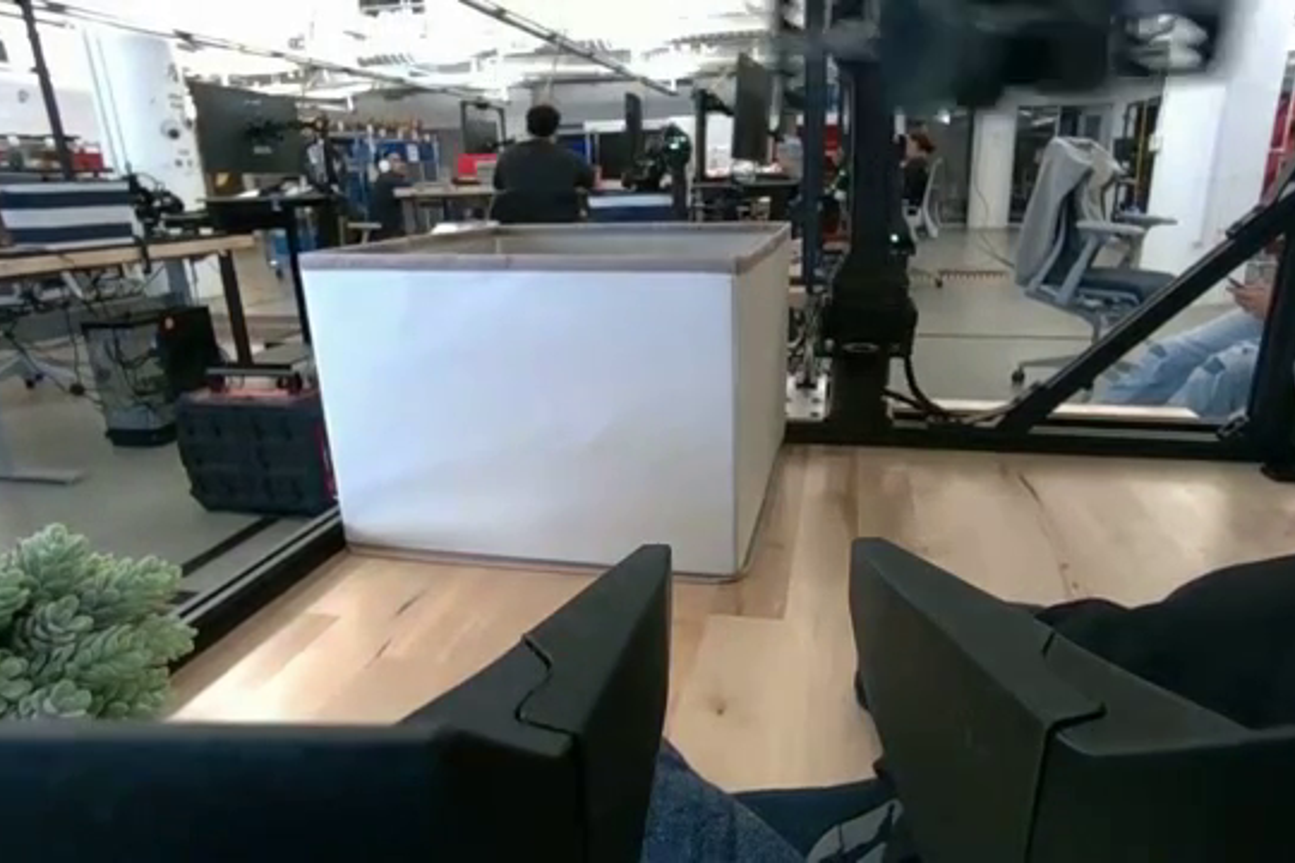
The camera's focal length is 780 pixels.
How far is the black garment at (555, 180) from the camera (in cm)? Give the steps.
Real size ≈ 45.3 cm
Opposite edges: (495, 180), (593, 180)
Apparent size = 593 - 495 = 98 px
Depth = focal length * real size / apparent size = 780 * 45.3 / 98 = 360.6 cm
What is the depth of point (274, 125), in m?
4.289
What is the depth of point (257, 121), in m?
4.221
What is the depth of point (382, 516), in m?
0.550
